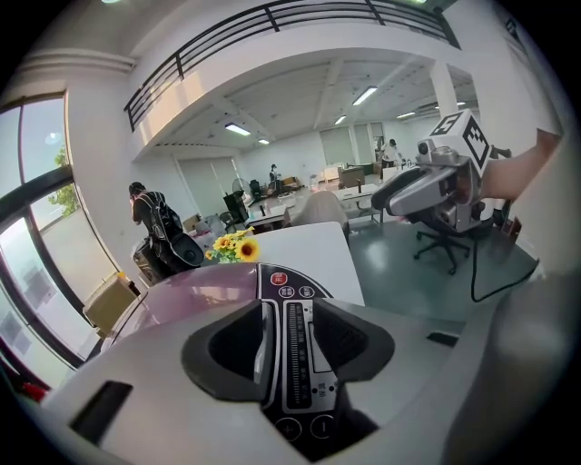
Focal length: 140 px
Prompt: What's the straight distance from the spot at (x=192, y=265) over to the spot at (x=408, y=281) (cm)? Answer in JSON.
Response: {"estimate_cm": 236.2}

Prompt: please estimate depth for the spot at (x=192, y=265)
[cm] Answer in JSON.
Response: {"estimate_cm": 148.0}

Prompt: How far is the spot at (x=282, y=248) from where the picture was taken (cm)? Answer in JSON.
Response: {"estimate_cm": 60.1}

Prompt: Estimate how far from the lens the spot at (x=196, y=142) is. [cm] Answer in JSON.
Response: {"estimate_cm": 307.3}

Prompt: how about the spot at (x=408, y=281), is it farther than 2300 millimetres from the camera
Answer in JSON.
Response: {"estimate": false}

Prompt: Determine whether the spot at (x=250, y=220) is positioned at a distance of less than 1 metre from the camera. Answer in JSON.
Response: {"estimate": false}

